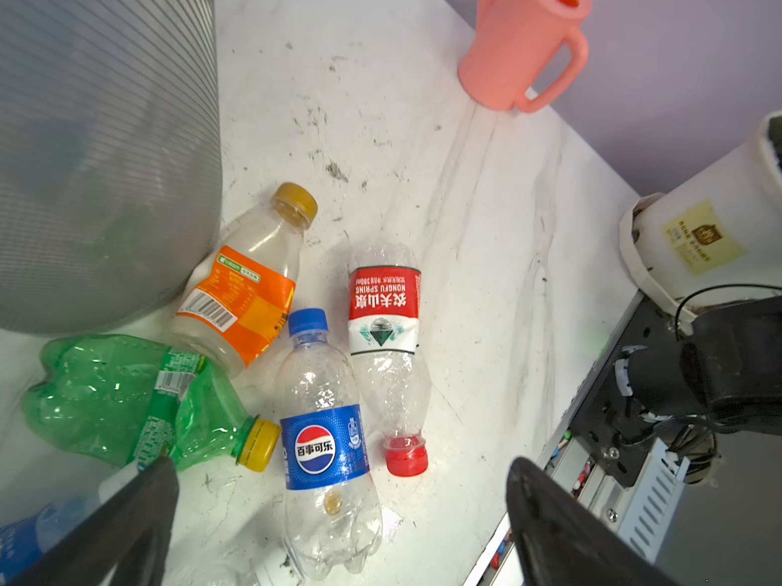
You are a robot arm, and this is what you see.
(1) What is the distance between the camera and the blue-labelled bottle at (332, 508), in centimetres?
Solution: Roughly 20.9cm
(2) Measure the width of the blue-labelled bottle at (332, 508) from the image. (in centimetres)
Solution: Roughly 5.5cm
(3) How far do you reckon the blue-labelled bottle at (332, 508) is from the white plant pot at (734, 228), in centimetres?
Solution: Roughly 44.3cm
